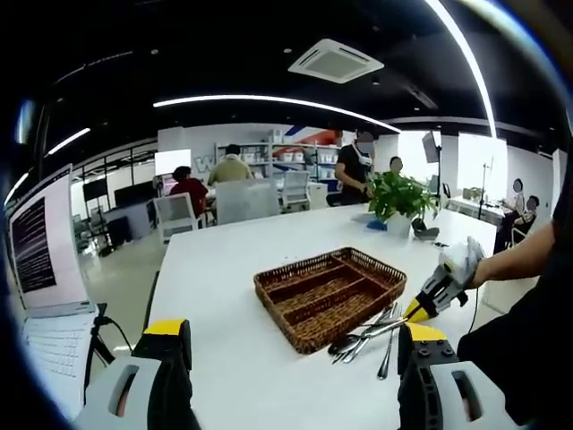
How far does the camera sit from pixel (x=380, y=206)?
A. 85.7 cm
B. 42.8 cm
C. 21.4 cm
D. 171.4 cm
A
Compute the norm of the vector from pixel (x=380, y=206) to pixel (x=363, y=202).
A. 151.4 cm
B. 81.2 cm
B
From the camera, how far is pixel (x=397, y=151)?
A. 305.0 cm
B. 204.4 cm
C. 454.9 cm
C
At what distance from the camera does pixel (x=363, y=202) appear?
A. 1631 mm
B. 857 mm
A
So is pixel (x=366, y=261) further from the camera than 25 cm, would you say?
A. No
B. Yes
B
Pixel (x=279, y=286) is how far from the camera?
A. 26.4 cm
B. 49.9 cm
B
